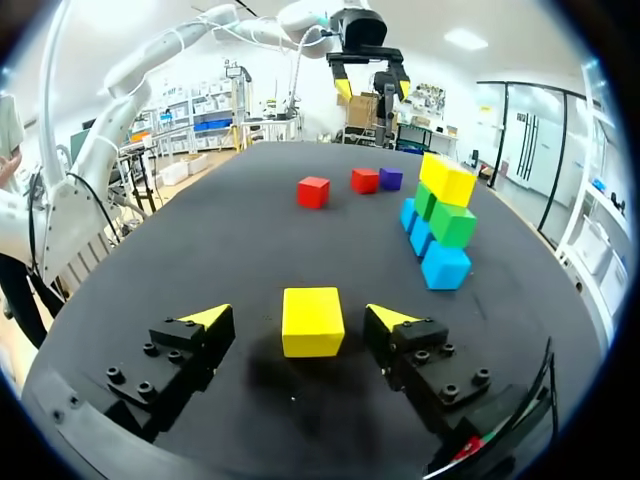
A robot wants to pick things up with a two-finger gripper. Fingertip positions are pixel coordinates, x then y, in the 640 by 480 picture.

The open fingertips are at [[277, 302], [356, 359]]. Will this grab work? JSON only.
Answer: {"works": true}

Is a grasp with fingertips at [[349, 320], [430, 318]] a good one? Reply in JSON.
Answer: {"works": false, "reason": "misses"}

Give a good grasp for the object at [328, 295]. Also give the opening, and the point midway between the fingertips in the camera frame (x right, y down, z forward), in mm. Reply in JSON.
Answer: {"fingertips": [[266, 331], [354, 330]], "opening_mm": 52, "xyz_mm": [3, 58, 114]}

